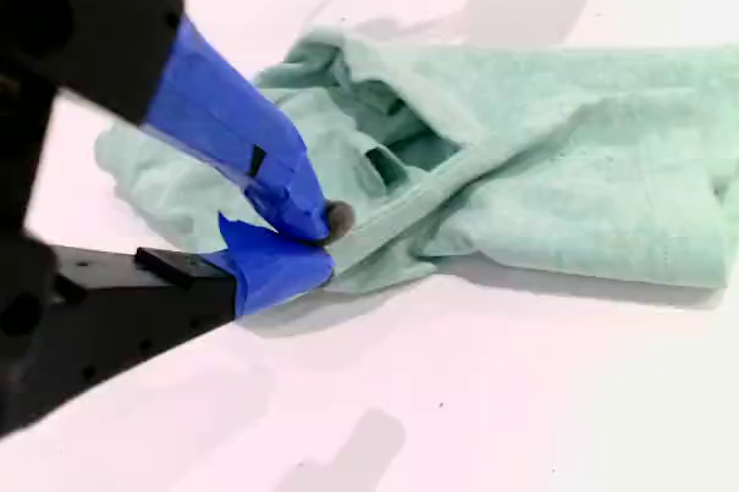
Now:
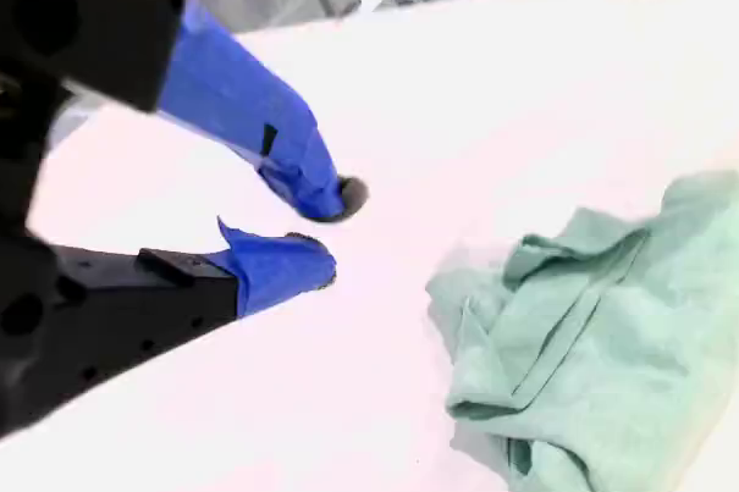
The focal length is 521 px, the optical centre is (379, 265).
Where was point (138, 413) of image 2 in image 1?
out of view
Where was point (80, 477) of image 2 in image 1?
out of view
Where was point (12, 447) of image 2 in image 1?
out of view
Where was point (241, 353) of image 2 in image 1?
out of view
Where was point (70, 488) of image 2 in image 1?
out of view
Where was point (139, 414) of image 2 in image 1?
out of view
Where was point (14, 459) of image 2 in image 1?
out of view
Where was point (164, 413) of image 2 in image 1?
out of view
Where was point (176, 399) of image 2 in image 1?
out of view
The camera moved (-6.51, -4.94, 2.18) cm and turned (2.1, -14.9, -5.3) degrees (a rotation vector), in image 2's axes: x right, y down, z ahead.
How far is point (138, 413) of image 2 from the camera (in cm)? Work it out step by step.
In image 1: out of view, so can't triangulate
Depth by eye ≈ 35.5 cm
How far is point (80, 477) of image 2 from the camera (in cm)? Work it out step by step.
In image 1: out of view, so can't triangulate
Depth by eye ≈ 34.5 cm
